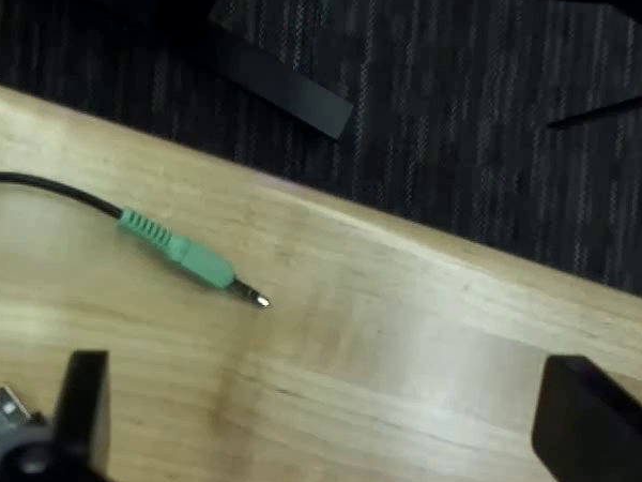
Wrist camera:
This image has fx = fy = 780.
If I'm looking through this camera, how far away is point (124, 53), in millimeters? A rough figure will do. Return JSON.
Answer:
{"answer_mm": 1220}
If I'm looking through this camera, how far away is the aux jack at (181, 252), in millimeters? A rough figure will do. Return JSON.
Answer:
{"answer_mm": 215}
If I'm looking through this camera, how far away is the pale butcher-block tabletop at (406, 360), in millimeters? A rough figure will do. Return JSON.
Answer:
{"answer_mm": 243}
